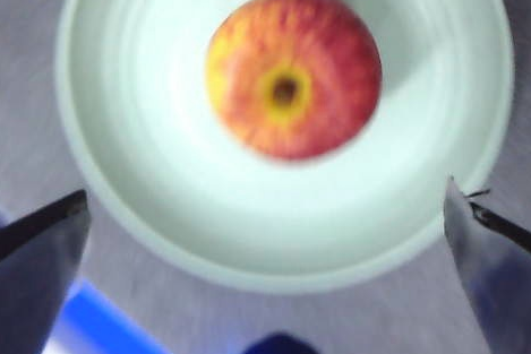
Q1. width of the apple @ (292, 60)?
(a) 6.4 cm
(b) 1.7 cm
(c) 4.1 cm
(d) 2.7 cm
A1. (a)

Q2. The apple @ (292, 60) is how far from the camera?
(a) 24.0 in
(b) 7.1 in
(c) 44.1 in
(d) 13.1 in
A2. (b)

